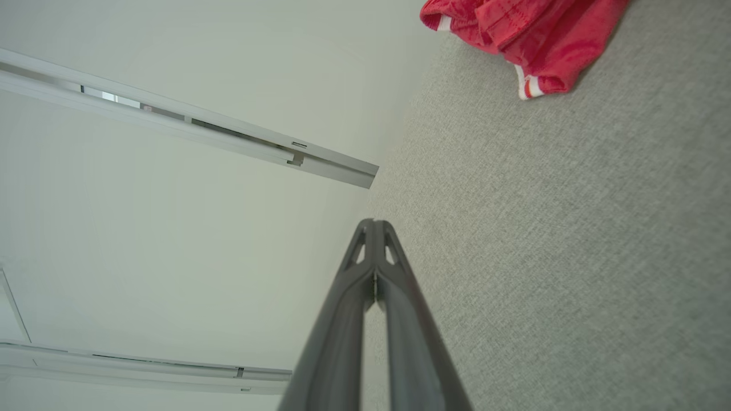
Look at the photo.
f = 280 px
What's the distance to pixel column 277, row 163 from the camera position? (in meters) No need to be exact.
0.73 m
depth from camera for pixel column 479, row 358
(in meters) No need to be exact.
0.17 m
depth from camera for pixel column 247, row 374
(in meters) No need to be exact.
0.97 m
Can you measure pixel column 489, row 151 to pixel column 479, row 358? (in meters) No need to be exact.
0.14 m
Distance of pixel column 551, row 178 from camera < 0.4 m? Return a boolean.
true
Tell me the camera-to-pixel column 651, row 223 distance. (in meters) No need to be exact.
0.11 m
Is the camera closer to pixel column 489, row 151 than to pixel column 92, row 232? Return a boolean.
true
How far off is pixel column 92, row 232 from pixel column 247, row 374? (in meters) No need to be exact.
0.66 m
